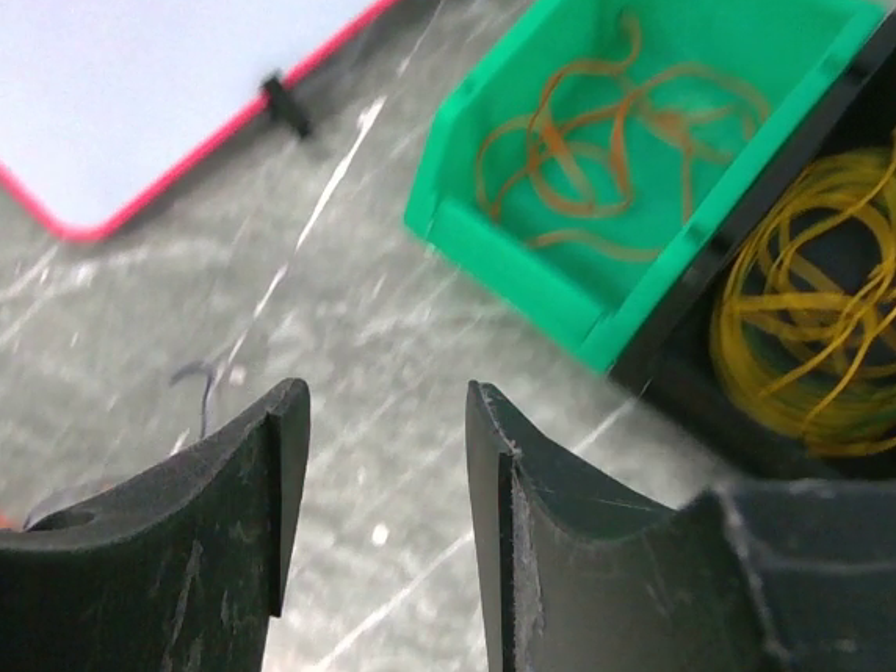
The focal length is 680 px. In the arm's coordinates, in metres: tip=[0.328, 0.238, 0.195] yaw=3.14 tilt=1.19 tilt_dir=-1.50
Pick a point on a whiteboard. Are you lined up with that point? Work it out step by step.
Whiteboard: pixel (90, 52)
Spot straight below the gripper: (477, 469)
Gap right in the image ≈ -0.190 m
Gap up in the image ≈ 0.212 m
Image right, in the arm's axes = (cos(yaw), sin(yaw)) = (cos(3.14), sin(3.14)) = (-1.000, 0.002)
Image up, in the arm's axes = (-sin(yaw), cos(yaw)) = (-0.002, -1.000)
Move = gap right × image right + gap up × image up = -0.190 × (-1.000, 0.002) + 0.212 × (-0.002, -1.000) = (0.190, -0.212) m
New position = tip + move = (0.328, 0.238) + (0.190, -0.212) = (0.518, 0.026) m
Distance to move = √(0.190² + (-0.212)²) = 0.285 m
Lined up (within 0.02 m)? 0.285 ≥ 0.02, so no
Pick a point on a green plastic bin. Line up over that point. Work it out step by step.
Green plastic bin: pixel (730, 8)
Spot straight below the gripper: (477, 469)
Gap right in the image ≈ 0.129 m
Gap up in the image ≈ 0.199 m
Image right, in the arm's axes = (cos(yaw), sin(yaw)) = (cos(3.14), sin(3.14)) = (-1.000, 0.002)
Image up, in the arm's axes = (-sin(yaw), cos(yaw)) = (-0.002, -1.000)
Move = gap right × image right + gap up × image up = 0.129 × (-1.000, 0.002) + 0.199 × (-0.002, -1.000) = (-0.129, -0.199) m
New position = tip + move = (0.328, 0.238) + (-0.129, -0.199) = (0.199, 0.039) m
Distance to move = √((-0.129)² + (-0.199)²) = 0.237 m
Lined up before moving (within 0.02 m)? 0.237 ≥ 0.02, so no
